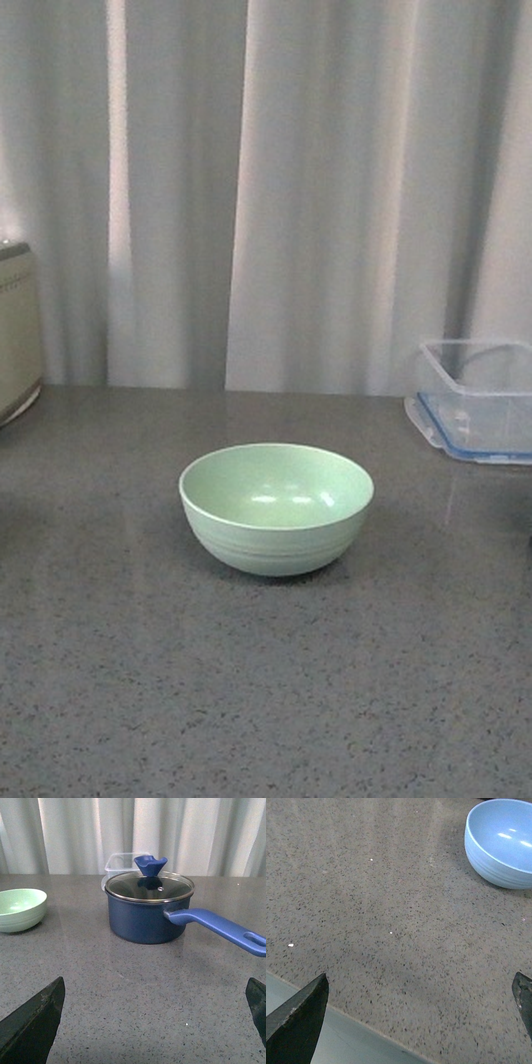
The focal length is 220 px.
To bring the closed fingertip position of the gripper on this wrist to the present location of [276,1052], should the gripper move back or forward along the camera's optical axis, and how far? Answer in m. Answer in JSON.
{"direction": "back", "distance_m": 0.039}

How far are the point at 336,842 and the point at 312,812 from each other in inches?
3.16

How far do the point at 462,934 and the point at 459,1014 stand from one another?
3.47 inches

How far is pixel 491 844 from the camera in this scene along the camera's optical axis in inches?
12.94

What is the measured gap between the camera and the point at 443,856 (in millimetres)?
316

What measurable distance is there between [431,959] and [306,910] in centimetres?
15.0

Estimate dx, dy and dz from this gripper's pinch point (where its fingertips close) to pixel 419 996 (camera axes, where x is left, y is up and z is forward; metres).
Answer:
(-0.012, -0.040, 0.109)

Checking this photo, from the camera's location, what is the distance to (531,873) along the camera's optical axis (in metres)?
0.23

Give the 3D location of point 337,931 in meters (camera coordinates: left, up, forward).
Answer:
(0.067, -0.001, 0.239)

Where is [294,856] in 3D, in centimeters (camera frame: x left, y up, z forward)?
(13.8, 9.9, 29.1)

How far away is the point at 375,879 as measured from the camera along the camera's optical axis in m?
0.28

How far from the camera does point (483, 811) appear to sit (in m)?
0.30

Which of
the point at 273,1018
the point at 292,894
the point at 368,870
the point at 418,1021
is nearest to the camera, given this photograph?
the point at 273,1018

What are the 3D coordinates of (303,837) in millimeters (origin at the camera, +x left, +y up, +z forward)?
(135, 132, 312)

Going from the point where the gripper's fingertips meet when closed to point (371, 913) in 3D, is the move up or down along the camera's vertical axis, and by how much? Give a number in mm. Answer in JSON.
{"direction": "up", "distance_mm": 44}

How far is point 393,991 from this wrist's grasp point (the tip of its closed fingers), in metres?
0.12

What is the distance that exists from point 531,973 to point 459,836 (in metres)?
0.23

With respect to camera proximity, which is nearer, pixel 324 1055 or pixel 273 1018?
pixel 273 1018

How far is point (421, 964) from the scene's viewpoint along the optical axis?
0.23m

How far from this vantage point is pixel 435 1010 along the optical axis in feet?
0.67

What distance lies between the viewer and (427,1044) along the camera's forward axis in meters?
0.19

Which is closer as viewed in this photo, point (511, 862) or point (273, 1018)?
point (273, 1018)

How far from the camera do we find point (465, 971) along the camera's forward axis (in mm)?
228

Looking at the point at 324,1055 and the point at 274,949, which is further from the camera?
the point at 274,949

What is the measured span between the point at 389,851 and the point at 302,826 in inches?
5.36

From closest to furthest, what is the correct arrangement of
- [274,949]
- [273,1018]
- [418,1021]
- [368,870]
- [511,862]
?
1. [273,1018]
2. [418,1021]
3. [274,949]
4. [368,870]
5. [511,862]

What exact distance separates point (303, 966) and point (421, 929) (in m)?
0.13
